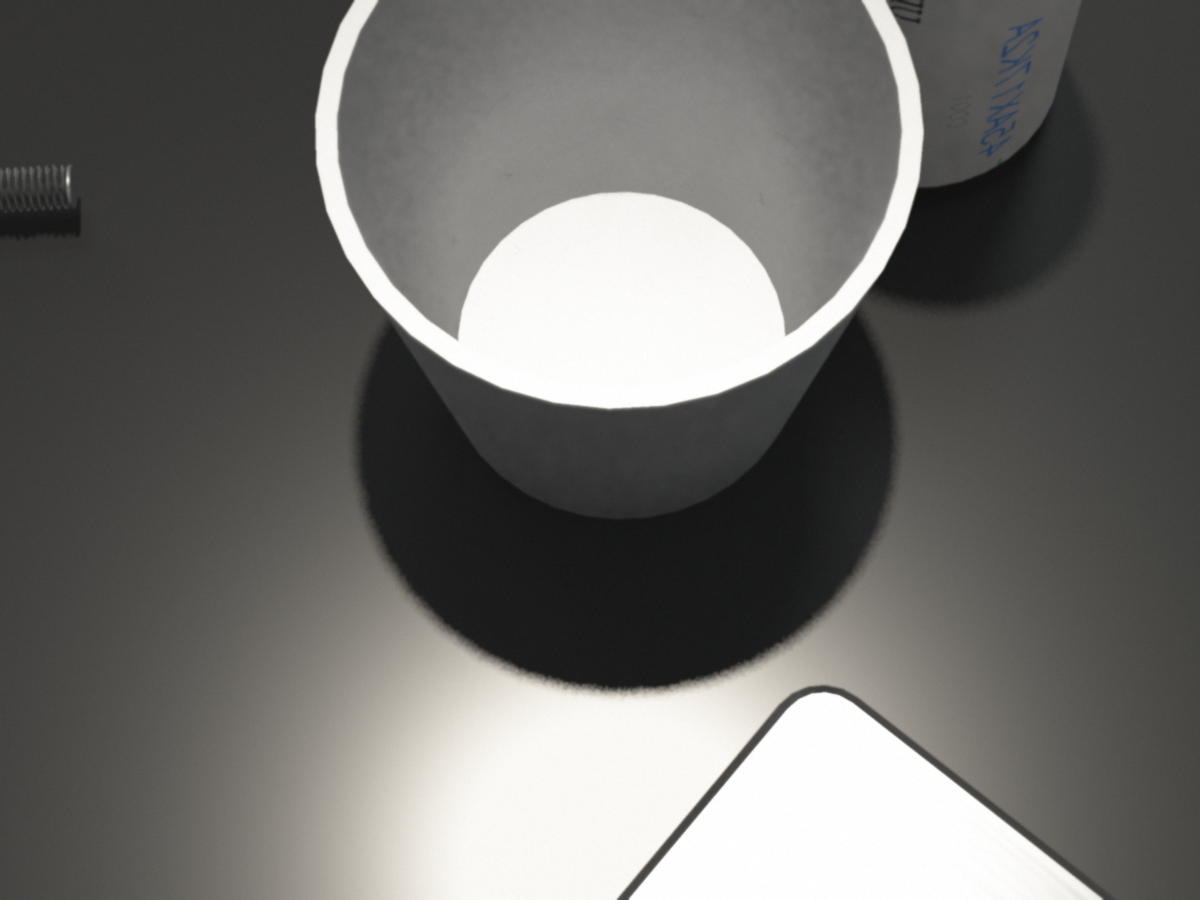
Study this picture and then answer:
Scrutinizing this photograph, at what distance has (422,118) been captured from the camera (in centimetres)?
48.2

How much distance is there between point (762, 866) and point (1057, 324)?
11.2 centimetres

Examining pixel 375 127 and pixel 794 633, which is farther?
pixel 794 633

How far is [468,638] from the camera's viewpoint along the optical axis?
0.509 m

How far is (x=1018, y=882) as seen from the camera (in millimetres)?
481

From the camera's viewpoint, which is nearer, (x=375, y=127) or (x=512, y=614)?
(x=375, y=127)

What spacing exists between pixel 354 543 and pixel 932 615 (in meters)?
0.098

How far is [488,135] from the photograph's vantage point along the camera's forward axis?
50.3 centimetres

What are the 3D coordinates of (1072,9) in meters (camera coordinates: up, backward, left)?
(0.072, -0.495, -0.077)

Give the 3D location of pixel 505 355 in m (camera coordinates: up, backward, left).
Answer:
(0.016, -0.522, 0.016)

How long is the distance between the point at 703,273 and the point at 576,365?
0.091ft

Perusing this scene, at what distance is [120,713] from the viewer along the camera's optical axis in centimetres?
50.5

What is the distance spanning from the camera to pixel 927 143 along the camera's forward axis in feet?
1.689

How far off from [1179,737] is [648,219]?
12.7 centimetres

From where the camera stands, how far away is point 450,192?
1.652ft

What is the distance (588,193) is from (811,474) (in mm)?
64

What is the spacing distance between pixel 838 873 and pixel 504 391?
104mm

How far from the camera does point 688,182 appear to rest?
1.724 feet

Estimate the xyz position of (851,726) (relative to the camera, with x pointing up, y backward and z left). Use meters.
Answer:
(-0.045, -0.491, -0.041)

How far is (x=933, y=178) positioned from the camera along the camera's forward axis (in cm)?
52.8

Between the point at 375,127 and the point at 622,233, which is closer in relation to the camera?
the point at 375,127
